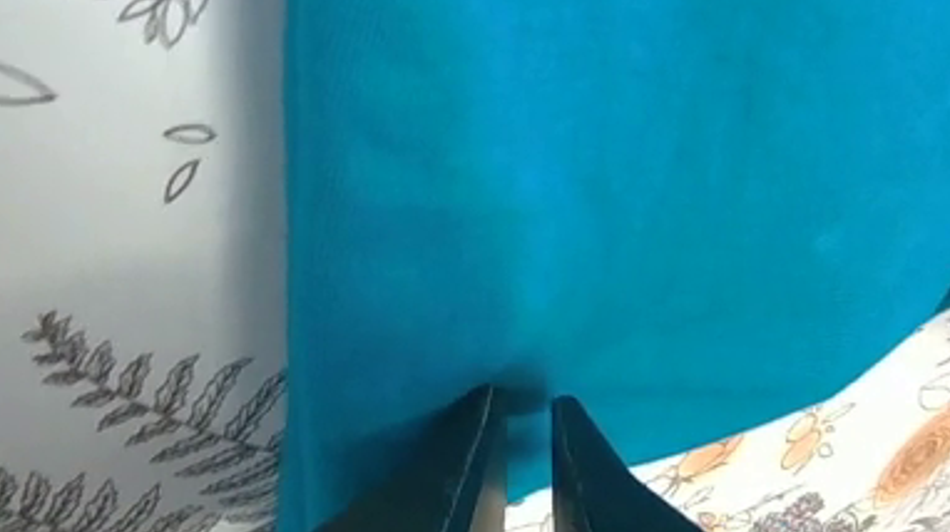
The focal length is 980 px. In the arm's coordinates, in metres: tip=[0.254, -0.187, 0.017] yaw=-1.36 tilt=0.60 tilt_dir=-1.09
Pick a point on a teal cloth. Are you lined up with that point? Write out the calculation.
Teal cloth: at (722, 8)
Going straight down, the gripper lands at: (511, 402)
Gap right in the image: about 0.035 m
Gap up in the image: about 0.055 m
Image right, in the arm's axes = (cos(yaw), sin(yaw)) = (cos(-1.36), sin(-1.36)) = (0.209, -0.978)
Image up, in the arm's axes = (-sin(yaw), cos(yaw)) = (0.978, 0.209)
Move = gap right * image right + gap up * image up = 0.035 * (0.209, -0.978) + 0.055 * (0.978, 0.209) = (0.061, -0.023) m
Target = tip + move = (0.254, -0.187) + (0.061, -0.023) = (0.315, -0.210) m
Distance to move = sqrt(0.061^2 + (-0.023)^2) = 0.065 m
Lined up (within 0.02 m)? 0.065 >= 0.02, so no
